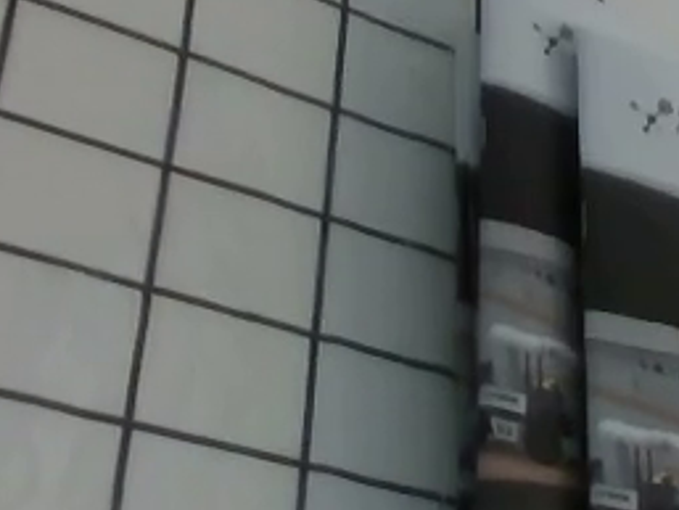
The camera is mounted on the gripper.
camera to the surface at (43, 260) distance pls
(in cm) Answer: It's 45.0 centimetres away.
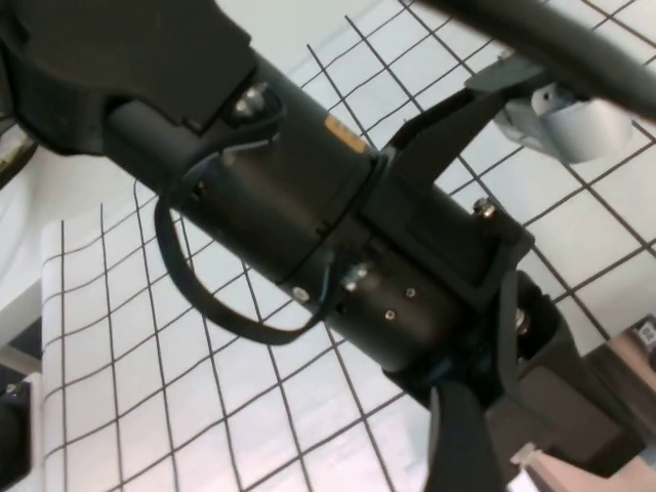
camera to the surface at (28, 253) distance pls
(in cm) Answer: It's 63.1 centimetres away.
